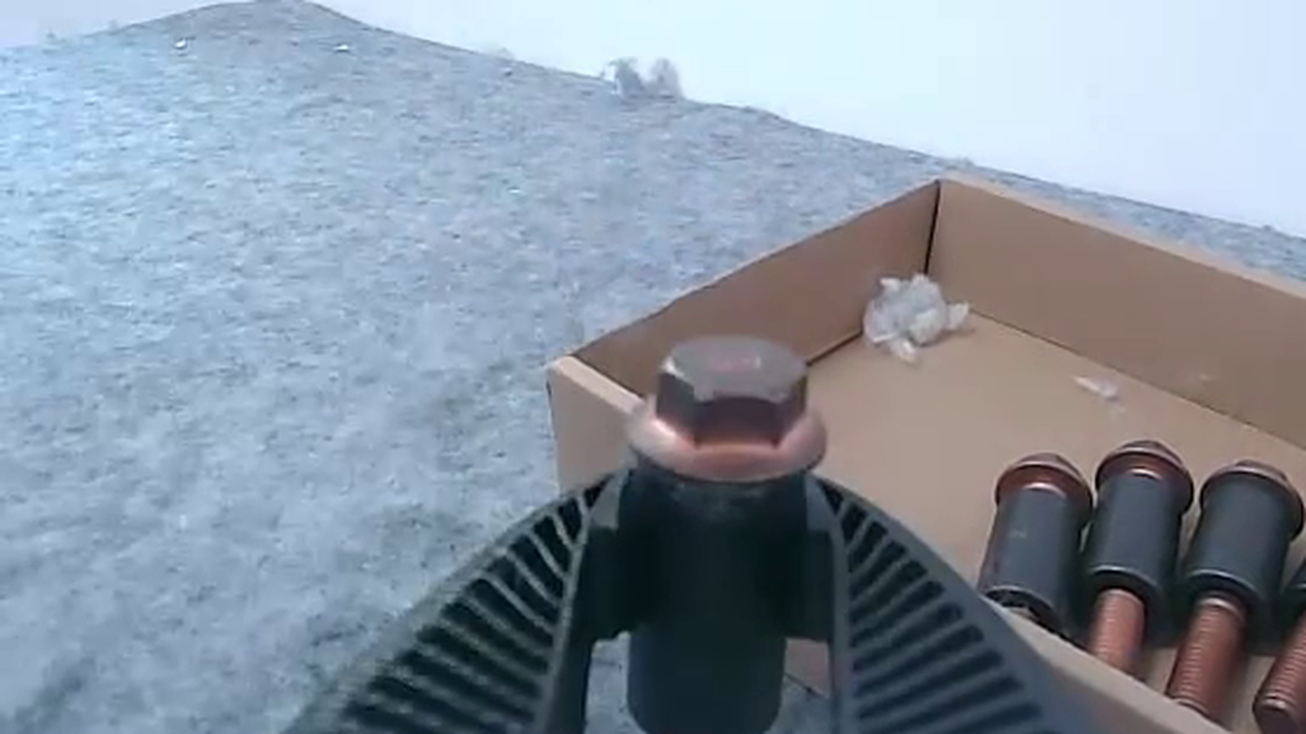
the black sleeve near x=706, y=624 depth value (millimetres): 116
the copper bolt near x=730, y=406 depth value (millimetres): 111
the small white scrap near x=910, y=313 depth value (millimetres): 317
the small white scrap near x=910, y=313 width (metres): 0.023
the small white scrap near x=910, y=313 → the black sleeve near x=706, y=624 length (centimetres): 21.0
